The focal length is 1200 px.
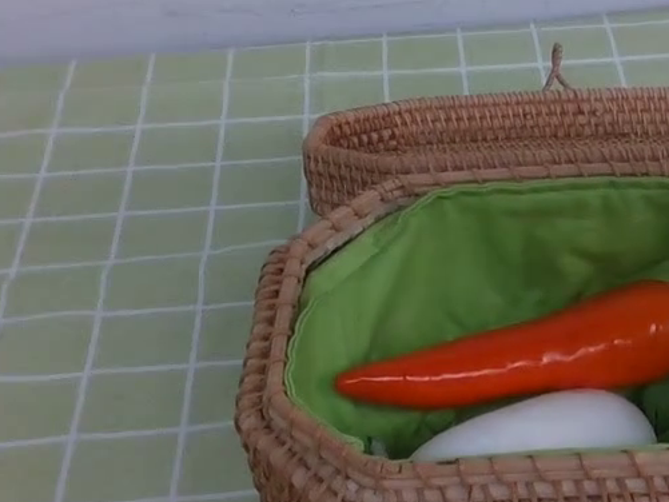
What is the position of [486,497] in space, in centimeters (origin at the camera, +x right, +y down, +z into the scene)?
(4.5, 7.3, 35.3)

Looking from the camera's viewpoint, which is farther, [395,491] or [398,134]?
[398,134]

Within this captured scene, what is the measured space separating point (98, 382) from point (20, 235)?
0.13m

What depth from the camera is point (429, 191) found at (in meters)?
0.47

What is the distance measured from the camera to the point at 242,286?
0.62 m

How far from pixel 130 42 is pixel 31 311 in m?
0.23

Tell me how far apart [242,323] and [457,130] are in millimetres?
142

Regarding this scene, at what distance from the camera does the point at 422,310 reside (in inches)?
18.87

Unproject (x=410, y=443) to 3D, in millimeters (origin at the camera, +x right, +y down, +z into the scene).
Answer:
(29, 75, 468)

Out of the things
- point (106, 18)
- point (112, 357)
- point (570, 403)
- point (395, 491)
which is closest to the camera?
point (395, 491)

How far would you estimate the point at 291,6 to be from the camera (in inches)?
29.89

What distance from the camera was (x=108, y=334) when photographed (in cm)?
60.1

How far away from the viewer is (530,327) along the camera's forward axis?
0.47 metres

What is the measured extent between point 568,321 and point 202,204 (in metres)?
0.27

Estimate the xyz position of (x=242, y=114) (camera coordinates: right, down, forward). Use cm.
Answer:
(-5.4, -8.1, 74.0)

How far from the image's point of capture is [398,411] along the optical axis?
465 millimetres

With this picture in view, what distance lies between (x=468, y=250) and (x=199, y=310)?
7.09 inches

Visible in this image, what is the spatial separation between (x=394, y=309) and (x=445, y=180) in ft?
0.18

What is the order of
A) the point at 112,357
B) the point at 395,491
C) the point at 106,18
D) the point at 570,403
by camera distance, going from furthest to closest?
the point at 106,18 > the point at 112,357 > the point at 570,403 > the point at 395,491

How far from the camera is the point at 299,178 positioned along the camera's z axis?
68.5 centimetres

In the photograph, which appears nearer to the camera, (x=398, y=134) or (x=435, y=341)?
(x=435, y=341)

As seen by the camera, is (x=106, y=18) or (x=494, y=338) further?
(x=106, y=18)

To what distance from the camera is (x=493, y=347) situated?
0.47 m
